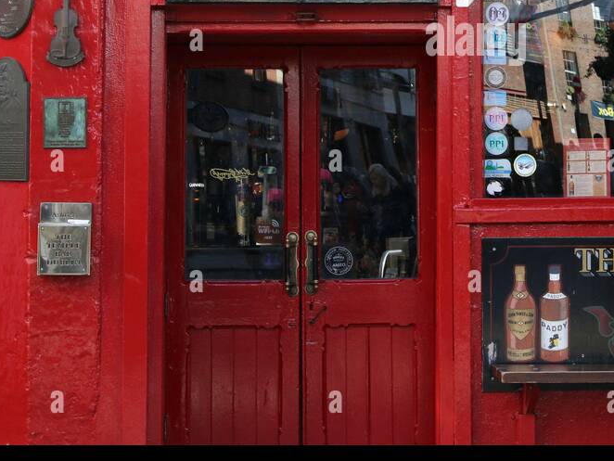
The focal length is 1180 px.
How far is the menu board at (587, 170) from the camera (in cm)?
695.3
